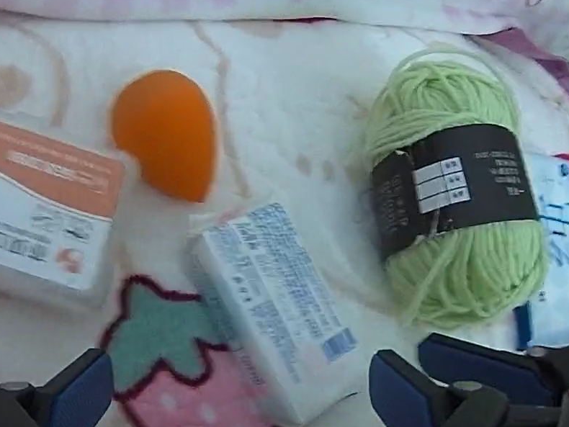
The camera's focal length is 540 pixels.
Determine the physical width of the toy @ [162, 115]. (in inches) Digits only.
1.6
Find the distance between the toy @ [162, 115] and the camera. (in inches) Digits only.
7.9
